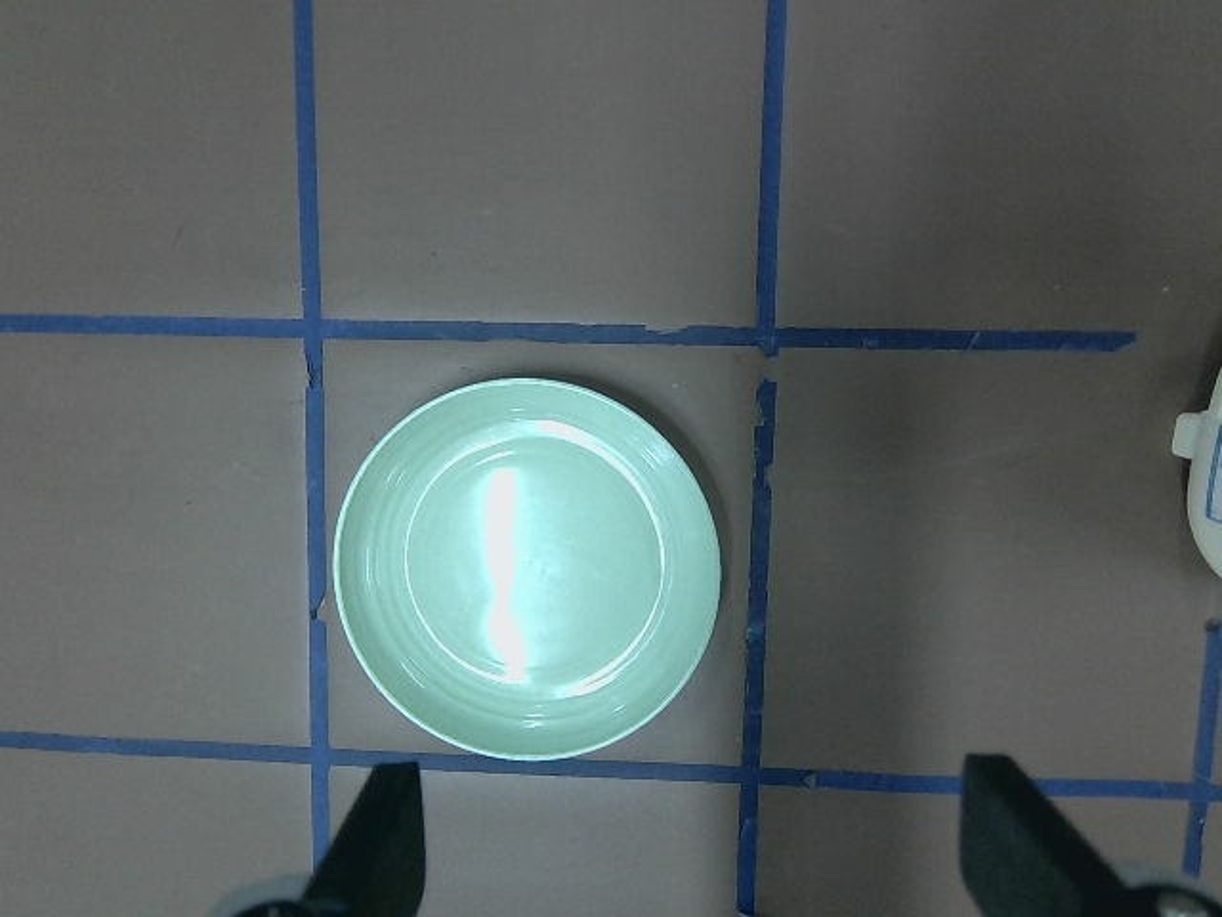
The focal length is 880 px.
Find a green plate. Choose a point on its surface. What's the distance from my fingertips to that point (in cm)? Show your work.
Where the fingertips would meet: at (684, 778), depth ≈ 16.0 cm
Green plate: at (526, 593), depth ≈ 48.3 cm
Forward = object depth - fingertip depth = 48.3 - 16.0 = 32.3 cm
Right of the fingertips ≈ -6.3 cm
Down from the fingertips ≈ 1.6 cm
Straight-line distance = √(forward² + right² + down²) = √(32.3² + (-6.3)² + 1.6²) = 32.9 cm
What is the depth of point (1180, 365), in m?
0.453
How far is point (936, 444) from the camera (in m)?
0.464
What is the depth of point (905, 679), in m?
0.481
